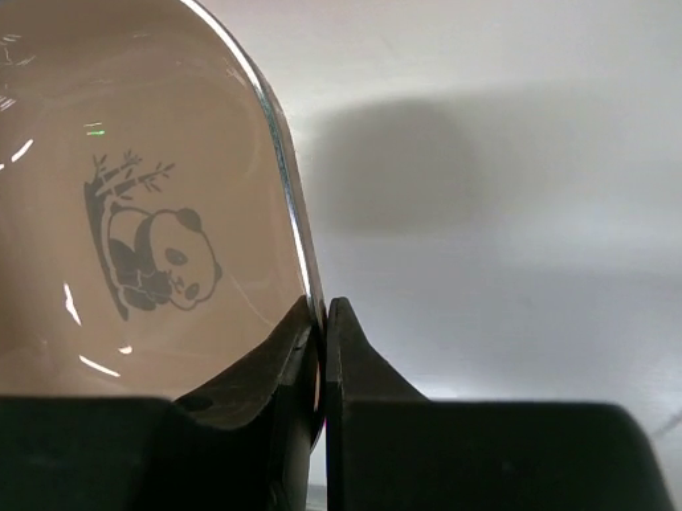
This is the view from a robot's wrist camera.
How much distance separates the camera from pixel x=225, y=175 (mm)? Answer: Approx. 170 mm.
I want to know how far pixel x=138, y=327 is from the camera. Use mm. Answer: Approx. 193 mm.
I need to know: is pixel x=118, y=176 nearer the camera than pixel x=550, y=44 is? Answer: Yep.
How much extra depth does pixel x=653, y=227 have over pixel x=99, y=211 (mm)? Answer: Approx. 48 mm.
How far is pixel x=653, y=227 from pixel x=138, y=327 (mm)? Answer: Approx. 226 mm.
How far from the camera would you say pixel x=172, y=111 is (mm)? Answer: Approx. 171 mm.
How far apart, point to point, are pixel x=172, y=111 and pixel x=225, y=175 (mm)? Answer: Approx. 28 mm.
